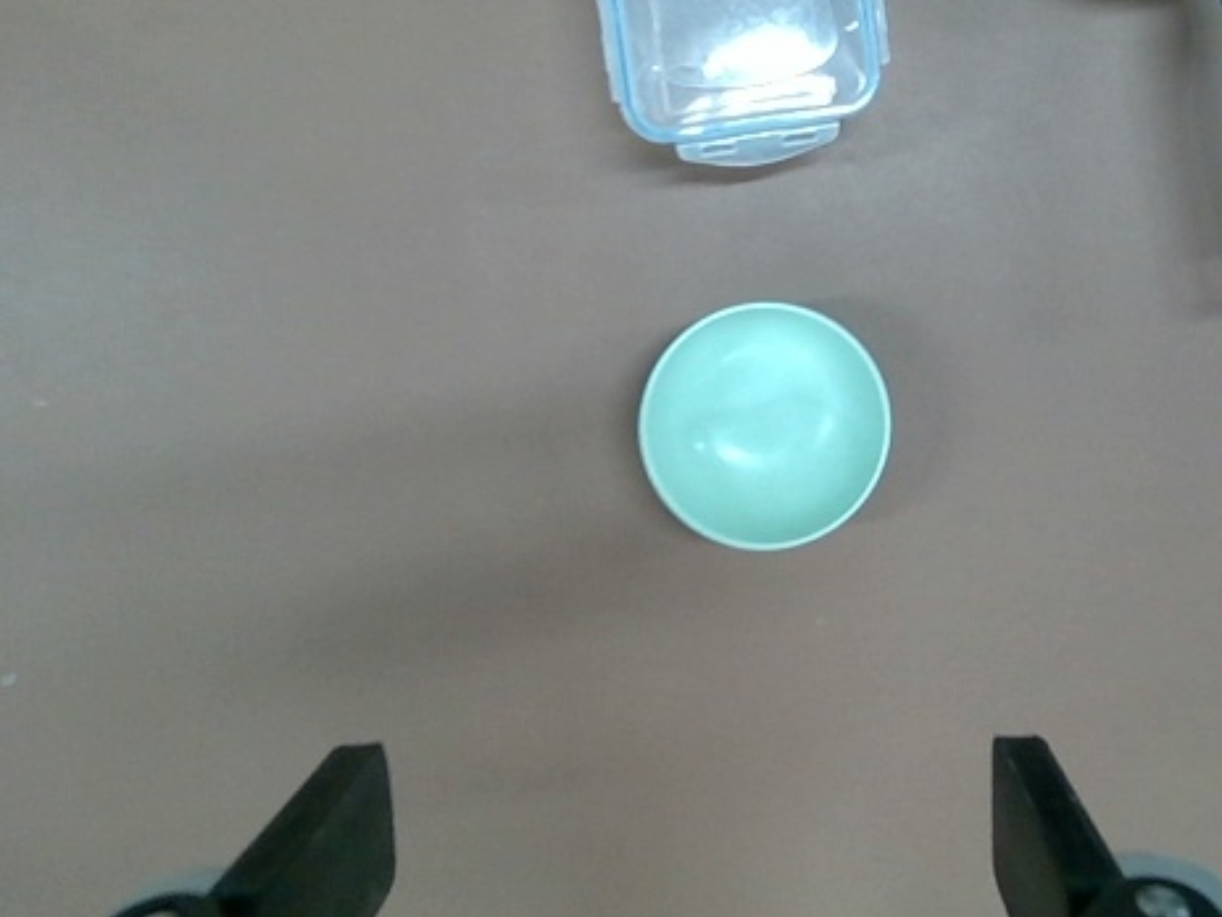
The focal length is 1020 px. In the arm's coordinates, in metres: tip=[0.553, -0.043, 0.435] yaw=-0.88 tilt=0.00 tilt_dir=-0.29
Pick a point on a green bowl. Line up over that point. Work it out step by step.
Green bowl: at (767, 420)
Going straight down, the gripper lands at: (731, 405)
Offset right in the picture ≈ 0.021 m
Offset up in the picture ≈ -0.009 m
Picture right, in the arm's axes = (cos(yaw), sin(yaw)) = (cos(-0.88), sin(-0.88)) = (0.637, -0.771)
Picture up, in the arm's axes = (-sin(yaw), cos(yaw)) = (0.771, 0.637)
Move = offset right · picture right + offset up · picture up = 0.021 · (0.637, -0.771) + (-0.009) · (0.771, 0.637) = (0.006, -0.022) m
New position = tip + move = (0.553, -0.043) + (0.006, -0.022) = (0.559, -0.065) m
Length of the move = √(0.006² + (-0.022)²) = 0.023 m
Lined up before the move (within 0.02 m)? 0.023 ≥ 0.02, so no
